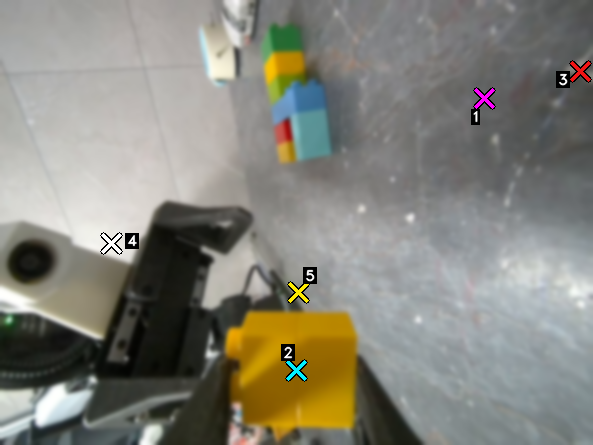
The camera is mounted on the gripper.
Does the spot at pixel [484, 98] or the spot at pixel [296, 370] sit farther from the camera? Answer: spot at pixel [484, 98]
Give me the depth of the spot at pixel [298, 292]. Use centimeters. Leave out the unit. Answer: 44.9
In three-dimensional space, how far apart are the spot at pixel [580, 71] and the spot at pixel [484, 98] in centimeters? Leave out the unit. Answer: 3.1
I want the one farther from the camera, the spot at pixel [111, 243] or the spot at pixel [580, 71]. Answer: spot at pixel [111, 243]
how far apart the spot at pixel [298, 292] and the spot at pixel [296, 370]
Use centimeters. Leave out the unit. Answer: 36.5
